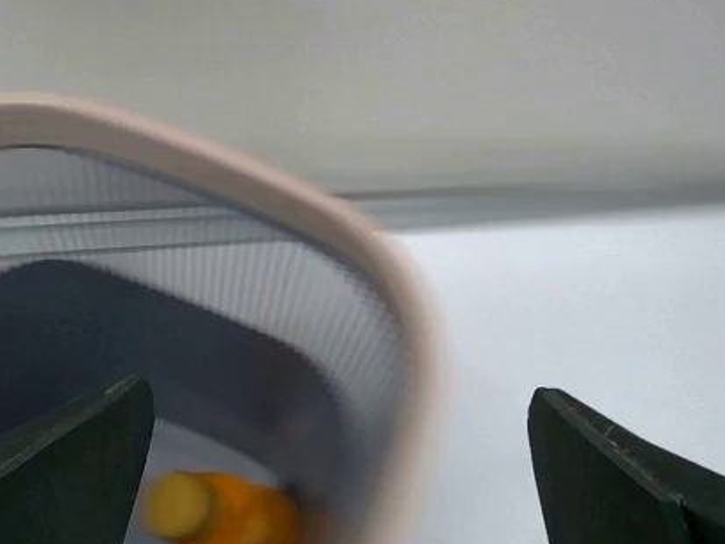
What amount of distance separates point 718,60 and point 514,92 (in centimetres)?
17.5

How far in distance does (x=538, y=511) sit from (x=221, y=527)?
28.0cm

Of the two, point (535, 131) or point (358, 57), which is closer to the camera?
point (358, 57)

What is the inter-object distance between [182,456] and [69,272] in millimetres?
197

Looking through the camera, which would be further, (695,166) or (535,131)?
(695,166)

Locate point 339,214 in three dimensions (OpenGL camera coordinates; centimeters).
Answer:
(-0.9, 2.3, -28.9)

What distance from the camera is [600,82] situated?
594 mm

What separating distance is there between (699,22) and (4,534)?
0.599 metres

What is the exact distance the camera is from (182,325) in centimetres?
39.8

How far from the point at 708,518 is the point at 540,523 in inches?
20.16

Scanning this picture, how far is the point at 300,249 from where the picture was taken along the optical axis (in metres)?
0.318

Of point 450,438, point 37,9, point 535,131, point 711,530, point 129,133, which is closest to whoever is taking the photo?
point 711,530

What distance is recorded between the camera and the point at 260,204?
0.308 metres

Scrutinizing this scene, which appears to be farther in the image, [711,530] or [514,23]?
[514,23]

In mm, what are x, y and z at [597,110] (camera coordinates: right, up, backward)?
(209, 143, -625)

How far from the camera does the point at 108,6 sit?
465 millimetres

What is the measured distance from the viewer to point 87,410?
0.387 ft

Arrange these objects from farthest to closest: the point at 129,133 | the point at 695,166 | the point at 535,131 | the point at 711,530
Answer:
the point at 695,166
the point at 535,131
the point at 129,133
the point at 711,530

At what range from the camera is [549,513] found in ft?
0.428

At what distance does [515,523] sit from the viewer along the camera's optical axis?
541 mm

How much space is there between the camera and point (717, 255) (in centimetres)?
74.1

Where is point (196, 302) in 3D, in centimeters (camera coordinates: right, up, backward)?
(-9.0, -1.7, -37.8)

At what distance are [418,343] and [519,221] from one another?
46.5 centimetres
